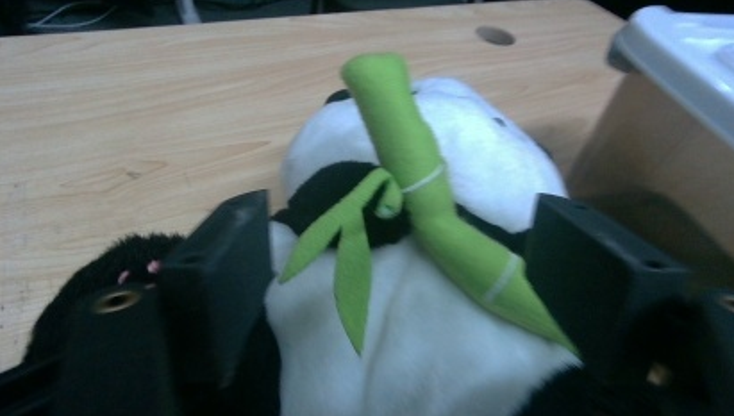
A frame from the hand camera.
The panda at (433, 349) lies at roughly 11.2 cm from the camera.
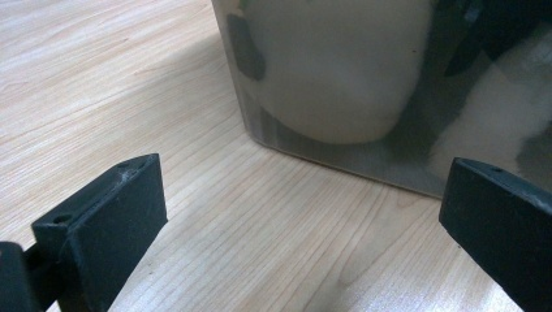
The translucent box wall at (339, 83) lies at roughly 13.3 cm from the camera.
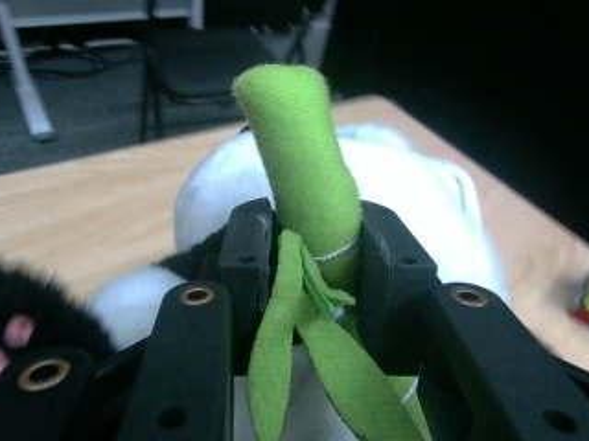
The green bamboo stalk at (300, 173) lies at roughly 8.9 cm from the camera.
